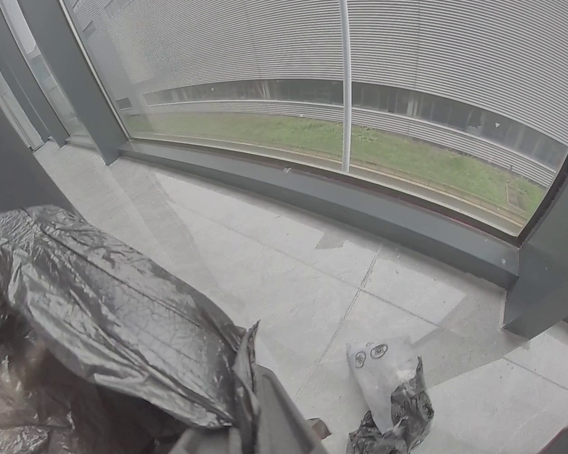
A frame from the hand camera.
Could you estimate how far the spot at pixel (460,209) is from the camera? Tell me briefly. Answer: Relative to the camera, the spot at pixel (460,209) sits at a depth of 39.3cm.
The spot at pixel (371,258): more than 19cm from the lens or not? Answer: Yes.
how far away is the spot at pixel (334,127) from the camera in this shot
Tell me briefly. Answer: The spot at pixel (334,127) has a depth from the camera of 44.0cm.
